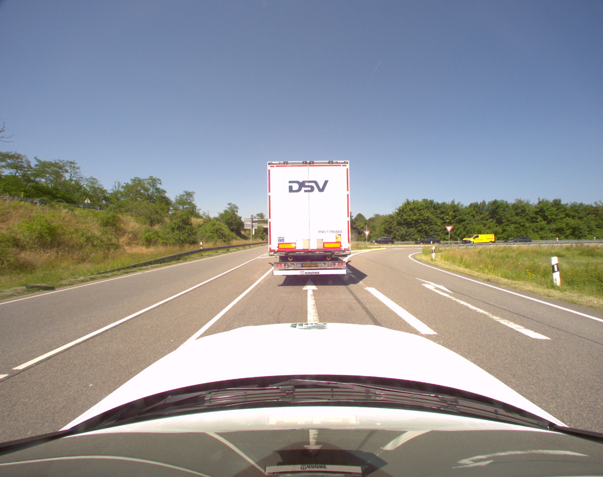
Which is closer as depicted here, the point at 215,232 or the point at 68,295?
the point at 68,295

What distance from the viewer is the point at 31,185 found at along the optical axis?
25.3 m

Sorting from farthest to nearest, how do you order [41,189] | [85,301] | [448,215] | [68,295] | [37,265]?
1. [448,215]
2. [41,189]
3. [37,265]
4. [68,295]
5. [85,301]

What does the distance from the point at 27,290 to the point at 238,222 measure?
66067 mm

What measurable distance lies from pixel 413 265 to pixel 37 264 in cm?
1953

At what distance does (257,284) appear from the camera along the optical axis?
718cm

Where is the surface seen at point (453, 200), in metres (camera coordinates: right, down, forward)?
(35.98, -8.90, 54.90)

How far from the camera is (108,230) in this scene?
18.1m

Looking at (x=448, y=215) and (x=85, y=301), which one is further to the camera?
(x=448, y=215)

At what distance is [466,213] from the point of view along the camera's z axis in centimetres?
5337

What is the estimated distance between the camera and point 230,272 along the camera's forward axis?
10.3 meters

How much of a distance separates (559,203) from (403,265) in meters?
69.1

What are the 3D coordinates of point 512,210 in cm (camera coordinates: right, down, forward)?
(4786, -606, 5228)

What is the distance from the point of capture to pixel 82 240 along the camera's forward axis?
15124 millimetres

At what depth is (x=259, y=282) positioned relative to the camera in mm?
8075

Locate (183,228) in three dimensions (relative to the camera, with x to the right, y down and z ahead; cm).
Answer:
(-1517, -103, 2797)

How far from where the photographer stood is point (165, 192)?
209 feet

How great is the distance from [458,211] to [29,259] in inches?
2476

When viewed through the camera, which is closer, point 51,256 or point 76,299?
point 76,299

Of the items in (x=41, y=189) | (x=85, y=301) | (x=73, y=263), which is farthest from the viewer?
(x=41, y=189)

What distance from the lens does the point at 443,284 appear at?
286 inches

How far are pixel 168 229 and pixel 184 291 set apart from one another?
24.2 meters

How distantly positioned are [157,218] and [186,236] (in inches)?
235
